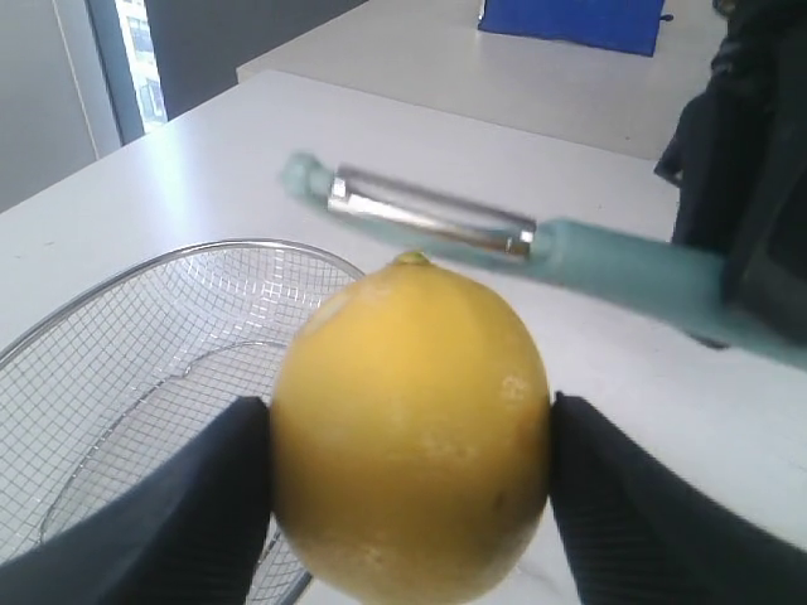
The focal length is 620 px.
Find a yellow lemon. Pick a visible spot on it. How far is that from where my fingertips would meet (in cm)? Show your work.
Where the fingertips would meet: pixel (410, 439), depth ≈ 12.0 cm
Yellow lemon: pixel (410, 430), depth ≈ 9.7 cm
Ahead = object depth - fingertip depth = 9.7 - 12.0 = -2.3 cm
Right of the fingertips ≈ 0.0 cm
Down from the fingertips ≈ -0.8 cm
Distance = √(ahead² + right² + down²) = √((-2.3)² + 0.0² + (-0.8)²) = 2.4 cm
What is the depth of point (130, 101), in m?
1.183
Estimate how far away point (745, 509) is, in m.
0.353
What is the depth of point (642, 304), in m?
0.153
